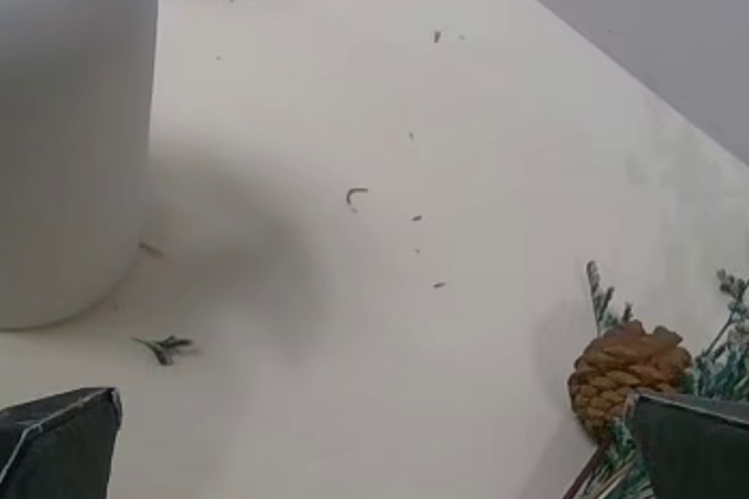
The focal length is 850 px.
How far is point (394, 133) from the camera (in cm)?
35.4
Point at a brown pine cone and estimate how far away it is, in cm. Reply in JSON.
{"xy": [623, 360], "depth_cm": 28.6}
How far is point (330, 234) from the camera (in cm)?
31.5
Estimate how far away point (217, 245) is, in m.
0.298
